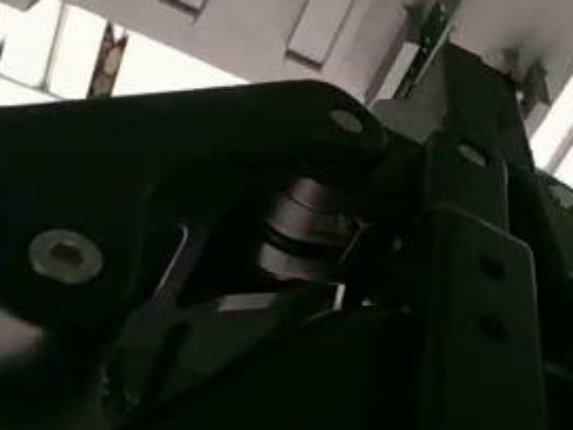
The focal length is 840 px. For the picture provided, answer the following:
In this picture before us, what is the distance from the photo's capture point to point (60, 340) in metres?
0.074

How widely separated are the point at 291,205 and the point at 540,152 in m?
0.207

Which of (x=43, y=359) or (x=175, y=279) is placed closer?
(x=43, y=359)

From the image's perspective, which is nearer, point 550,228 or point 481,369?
point 481,369

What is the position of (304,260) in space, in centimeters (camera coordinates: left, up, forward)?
(-0.3, -0.6, 11.5)

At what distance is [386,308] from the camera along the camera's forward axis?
9.3cm

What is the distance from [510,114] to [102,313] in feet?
0.314

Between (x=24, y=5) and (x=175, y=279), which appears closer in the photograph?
(x=175, y=279)

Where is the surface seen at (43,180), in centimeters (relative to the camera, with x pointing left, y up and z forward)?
(2.3, 0.4, 8.6)

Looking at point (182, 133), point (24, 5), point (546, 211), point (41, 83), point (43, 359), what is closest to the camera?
point (43, 359)

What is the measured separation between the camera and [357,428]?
78 millimetres

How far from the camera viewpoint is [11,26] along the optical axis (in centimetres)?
30.2

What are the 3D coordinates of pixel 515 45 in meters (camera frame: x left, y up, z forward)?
(-0.075, 0.056, 0.265)

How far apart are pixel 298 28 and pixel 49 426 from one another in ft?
0.668

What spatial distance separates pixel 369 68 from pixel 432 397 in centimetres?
21.4

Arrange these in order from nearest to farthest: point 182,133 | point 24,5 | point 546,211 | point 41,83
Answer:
point 182,133, point 546,211, point 24,5, point 41,83

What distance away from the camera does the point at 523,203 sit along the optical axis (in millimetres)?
126

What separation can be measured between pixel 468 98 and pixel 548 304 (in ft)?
0.167

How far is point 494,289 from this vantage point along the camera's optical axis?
91 mm

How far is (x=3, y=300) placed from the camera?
73 mm

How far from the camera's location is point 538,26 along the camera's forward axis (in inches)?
10.21

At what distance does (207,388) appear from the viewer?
0.077 m

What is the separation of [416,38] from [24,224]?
19.1 cm
